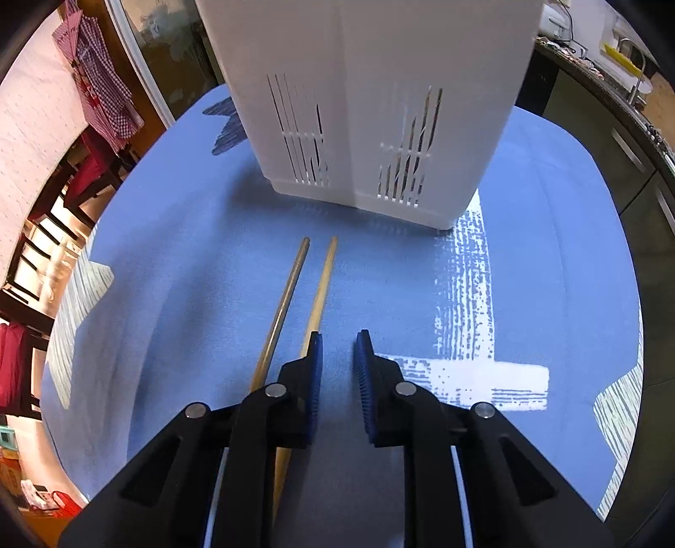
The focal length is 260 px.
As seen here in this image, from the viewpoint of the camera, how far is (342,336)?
0.138 meters

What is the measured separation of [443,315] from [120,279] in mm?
253

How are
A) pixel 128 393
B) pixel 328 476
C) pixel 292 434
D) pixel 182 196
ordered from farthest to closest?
pixel 182 196 > pixel 128 393 > pixel 328 476 > pixel 292 434

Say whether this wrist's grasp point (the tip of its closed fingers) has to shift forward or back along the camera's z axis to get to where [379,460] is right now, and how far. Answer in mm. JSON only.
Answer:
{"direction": "back", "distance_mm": 21}

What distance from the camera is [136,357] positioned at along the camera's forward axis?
0.461 ft

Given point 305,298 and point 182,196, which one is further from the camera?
point 182,196

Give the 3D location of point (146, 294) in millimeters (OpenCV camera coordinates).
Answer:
(-145, 13, 161)

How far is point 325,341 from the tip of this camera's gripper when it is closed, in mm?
11

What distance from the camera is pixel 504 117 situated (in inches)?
2.91

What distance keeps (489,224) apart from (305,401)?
16.5cm

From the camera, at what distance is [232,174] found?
0.662ft

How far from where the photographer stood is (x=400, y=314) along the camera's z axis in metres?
0.140

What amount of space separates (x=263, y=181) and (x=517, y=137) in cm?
27.0

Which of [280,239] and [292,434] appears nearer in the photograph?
[292,434]

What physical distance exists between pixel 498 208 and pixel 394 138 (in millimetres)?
114

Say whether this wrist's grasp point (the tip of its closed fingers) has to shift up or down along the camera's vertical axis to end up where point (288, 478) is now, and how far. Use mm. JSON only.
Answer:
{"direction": "down", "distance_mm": 71}

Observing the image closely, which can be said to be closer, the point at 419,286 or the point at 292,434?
the point at 292,434

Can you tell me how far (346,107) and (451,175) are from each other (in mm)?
61

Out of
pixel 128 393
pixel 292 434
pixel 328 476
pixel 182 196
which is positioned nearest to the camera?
pixel 292 434

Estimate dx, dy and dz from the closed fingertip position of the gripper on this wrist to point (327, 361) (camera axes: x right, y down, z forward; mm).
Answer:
(-6, 8, 4)

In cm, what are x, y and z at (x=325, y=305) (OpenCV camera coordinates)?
(-0.6, 1.6, 14.6)

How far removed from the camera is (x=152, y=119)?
73.7cm

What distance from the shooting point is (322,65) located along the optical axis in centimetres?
8.0

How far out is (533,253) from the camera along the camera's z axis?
14.7 cm

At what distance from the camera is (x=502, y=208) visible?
0.539 feet

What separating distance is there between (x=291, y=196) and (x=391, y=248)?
8.2 centimetres

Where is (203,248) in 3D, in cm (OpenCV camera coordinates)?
(-9.6, -2.2, 17.2)
